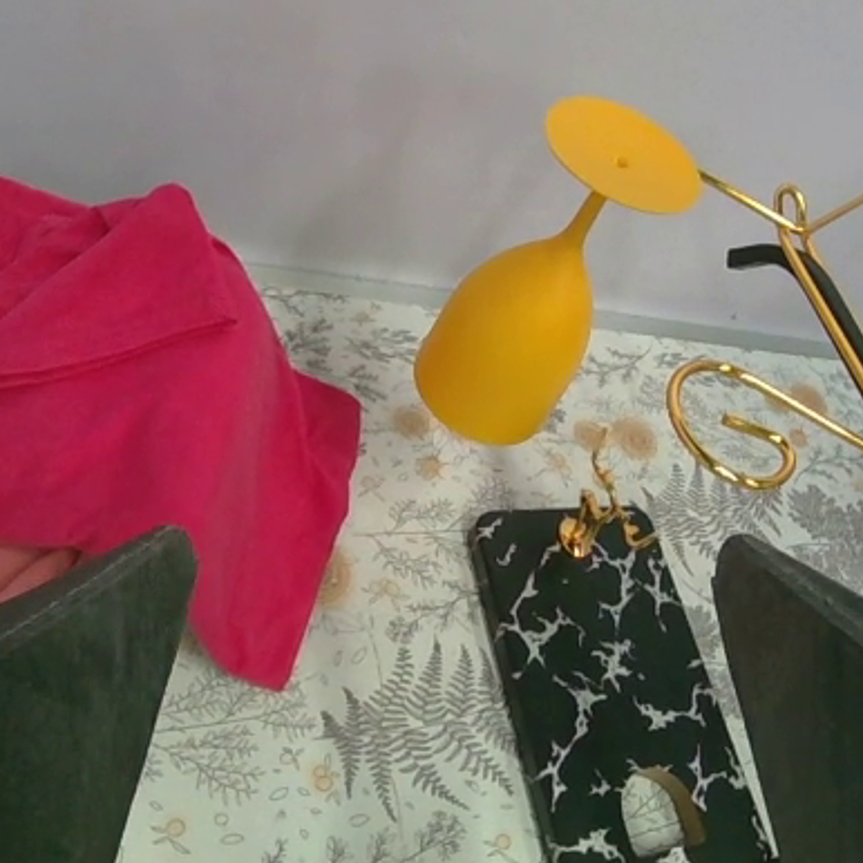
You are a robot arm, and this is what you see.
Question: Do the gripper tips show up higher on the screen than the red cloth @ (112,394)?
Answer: no

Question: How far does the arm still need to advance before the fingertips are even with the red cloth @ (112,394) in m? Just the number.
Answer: 0.213

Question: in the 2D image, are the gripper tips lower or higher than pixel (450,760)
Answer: higher

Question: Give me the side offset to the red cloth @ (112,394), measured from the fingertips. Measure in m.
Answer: 0.171 left

